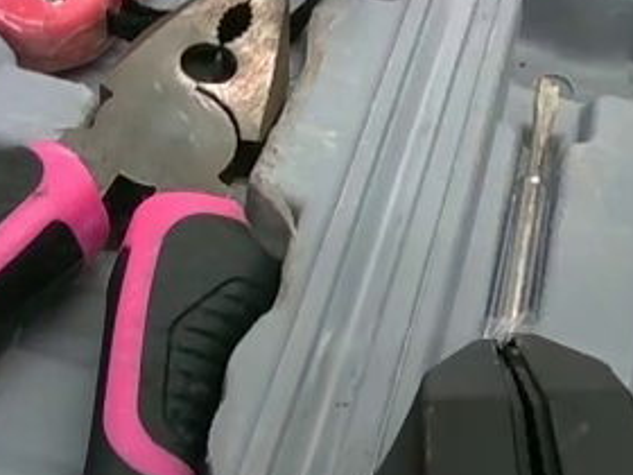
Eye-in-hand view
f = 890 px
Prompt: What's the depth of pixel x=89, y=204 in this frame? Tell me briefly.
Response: Looks like 13 centimeters.

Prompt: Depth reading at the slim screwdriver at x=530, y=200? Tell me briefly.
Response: It's roughly 14 centimeters from the lens.

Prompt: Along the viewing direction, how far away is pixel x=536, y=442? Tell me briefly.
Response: It's about 7 centimeters away.

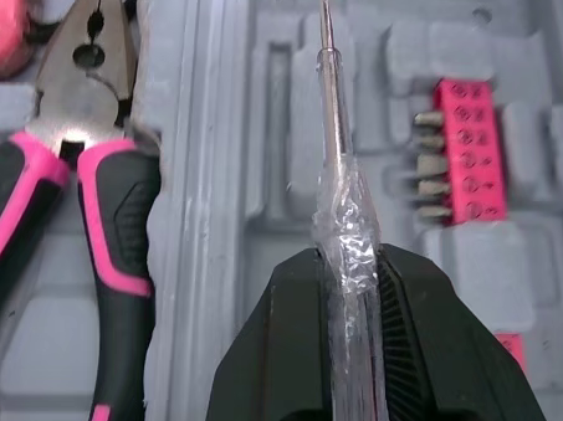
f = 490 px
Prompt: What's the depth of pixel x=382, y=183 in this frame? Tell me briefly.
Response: Looks like 15 centimeters.

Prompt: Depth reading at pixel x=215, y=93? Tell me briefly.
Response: It's roughly 15 centimeters from the lens.

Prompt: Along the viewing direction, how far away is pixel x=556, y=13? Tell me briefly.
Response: It's about 16 centimeters away.

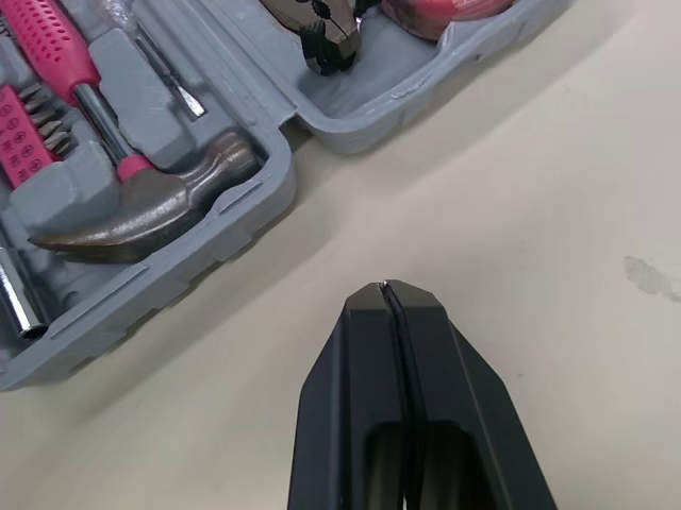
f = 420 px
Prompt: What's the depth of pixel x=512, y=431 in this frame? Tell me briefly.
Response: Looks like 6 centimeters.

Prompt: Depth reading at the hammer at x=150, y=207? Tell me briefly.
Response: It's roughly 14 centimeters from the lens.

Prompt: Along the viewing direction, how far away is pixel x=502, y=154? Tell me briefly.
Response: It's about 14 centimeters away.

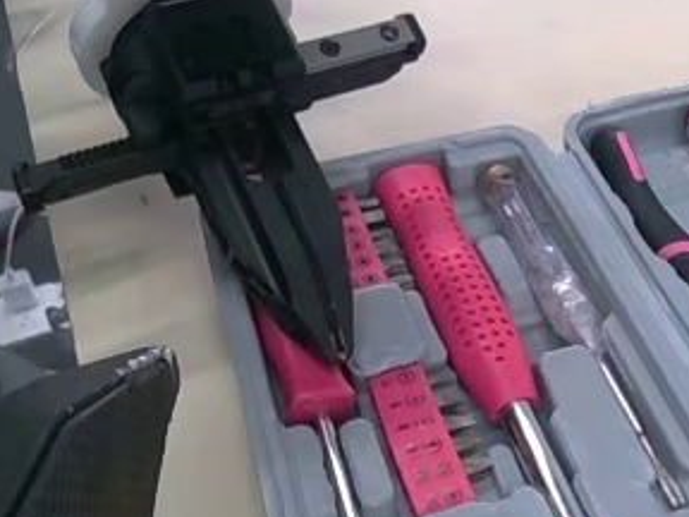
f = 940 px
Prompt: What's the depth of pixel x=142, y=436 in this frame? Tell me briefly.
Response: Looks like 9 centimeters.

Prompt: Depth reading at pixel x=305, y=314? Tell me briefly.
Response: It's roughly 26 centimeters from the lens.

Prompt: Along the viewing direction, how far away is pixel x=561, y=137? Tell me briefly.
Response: It's about 36 centimeters away.

